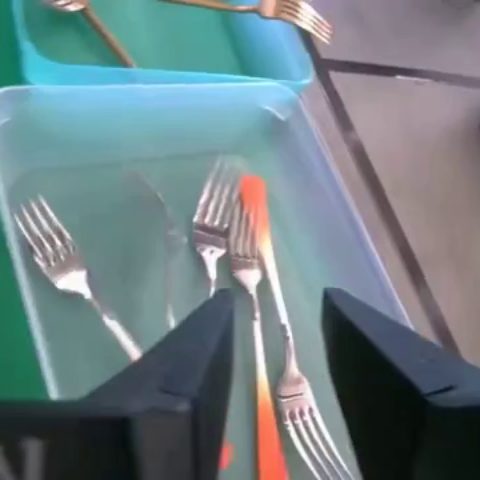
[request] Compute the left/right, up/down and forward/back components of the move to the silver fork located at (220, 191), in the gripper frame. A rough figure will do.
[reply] Left 3 centimetres / down 2 centimetres / forward 20 centimetres.
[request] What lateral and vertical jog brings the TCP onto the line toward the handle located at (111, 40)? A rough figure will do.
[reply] Left 11 centimetres / up 8 centimetres.
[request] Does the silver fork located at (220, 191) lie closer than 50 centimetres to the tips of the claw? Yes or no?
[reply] Yes.
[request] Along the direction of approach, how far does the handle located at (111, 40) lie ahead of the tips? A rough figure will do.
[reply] 25 centimetres.
